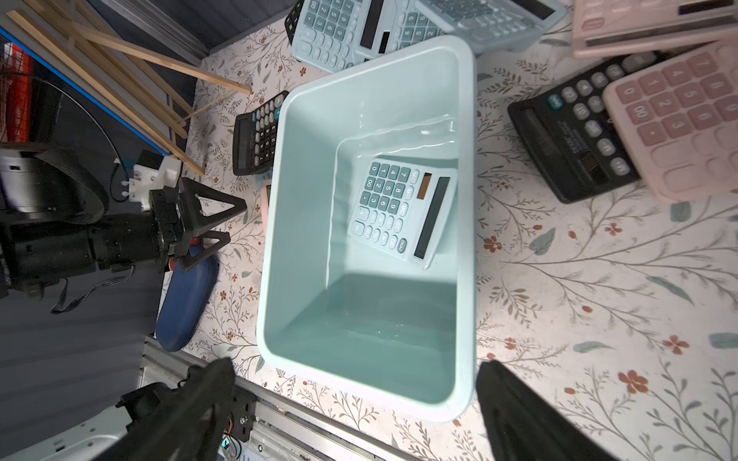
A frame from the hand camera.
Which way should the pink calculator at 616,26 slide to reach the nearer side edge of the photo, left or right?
Right
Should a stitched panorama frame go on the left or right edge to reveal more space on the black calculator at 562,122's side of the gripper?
Right
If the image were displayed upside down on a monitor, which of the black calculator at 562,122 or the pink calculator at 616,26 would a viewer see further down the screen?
The pink calculator
